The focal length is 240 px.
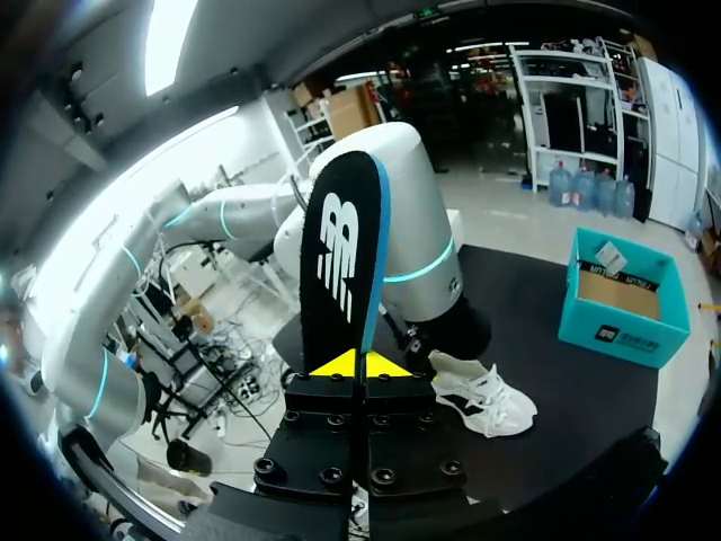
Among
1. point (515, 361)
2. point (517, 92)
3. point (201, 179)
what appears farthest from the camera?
point (517, 92)

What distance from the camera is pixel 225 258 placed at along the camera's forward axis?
3651 millimetres

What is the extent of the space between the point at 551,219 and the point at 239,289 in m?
3.827

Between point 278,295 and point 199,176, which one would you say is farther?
point 199,176

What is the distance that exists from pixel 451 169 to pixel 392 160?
4038mm

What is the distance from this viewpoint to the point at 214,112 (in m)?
3.309

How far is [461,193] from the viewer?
111.97 inches

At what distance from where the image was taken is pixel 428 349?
31.7 centimetres

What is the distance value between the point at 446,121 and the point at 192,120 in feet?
16.038

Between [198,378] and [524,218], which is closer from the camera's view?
[198,378]

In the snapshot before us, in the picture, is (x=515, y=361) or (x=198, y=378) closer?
(x=515, y=361)

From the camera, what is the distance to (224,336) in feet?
6.602

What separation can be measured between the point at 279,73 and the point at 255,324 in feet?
15.998

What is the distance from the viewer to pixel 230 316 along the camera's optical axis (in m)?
2.491

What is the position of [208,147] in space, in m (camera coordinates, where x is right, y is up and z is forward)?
(-2.994, 2.318, 3.531)

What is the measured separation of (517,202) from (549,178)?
50.7cm

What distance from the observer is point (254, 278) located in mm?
2733

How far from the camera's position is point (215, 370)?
5.041 feet

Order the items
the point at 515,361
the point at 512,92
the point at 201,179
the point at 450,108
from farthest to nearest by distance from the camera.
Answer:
the point at 450,108 > the point at 512,92 > the point at 201,179 > the point at 515,361

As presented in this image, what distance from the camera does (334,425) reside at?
0.224ft

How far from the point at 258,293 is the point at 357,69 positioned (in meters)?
4.524

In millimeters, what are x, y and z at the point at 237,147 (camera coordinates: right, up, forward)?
(-2543, 2411, 3935)

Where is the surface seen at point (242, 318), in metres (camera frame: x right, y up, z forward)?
(-1.326, -0.582, 2.370)
